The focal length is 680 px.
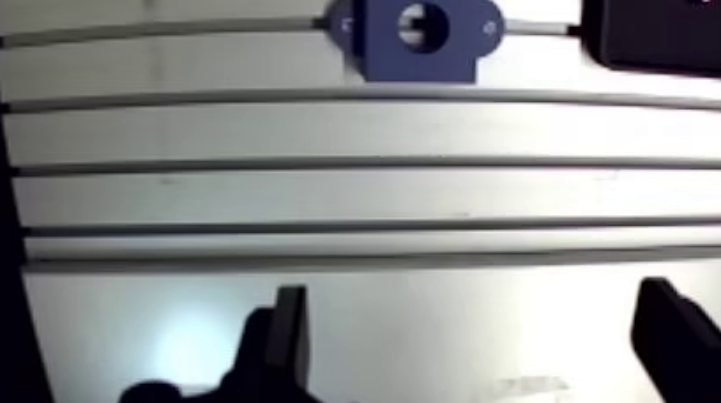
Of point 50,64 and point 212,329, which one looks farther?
point 212,329

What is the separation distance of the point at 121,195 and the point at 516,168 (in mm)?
296

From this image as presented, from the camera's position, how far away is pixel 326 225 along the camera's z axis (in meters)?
0.509

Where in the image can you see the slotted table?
(317, 182)

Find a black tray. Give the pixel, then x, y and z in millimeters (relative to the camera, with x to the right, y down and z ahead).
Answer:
(672, 39), at (236, -124, 466)

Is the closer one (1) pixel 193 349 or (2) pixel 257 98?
(2) pixel 257 98

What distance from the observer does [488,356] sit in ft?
1.794

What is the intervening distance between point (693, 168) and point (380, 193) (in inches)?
10.24

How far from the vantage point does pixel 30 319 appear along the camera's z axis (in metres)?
0.512

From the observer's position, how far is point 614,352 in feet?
1.825

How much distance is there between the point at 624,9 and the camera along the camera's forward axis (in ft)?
1.495

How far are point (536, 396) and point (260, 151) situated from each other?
0.318 m

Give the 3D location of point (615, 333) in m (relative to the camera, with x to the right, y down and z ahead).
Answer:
(0.221, 0.113, 0.550)

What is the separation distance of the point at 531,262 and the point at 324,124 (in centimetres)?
19.5

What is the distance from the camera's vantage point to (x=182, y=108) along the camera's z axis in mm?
466

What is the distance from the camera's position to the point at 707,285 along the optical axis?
1.762 feet

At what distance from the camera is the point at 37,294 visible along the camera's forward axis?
0.493 metres

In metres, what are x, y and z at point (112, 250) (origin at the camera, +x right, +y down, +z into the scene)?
(-0.192, 0.037, 0.501)

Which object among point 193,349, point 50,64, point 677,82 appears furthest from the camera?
point 193,349
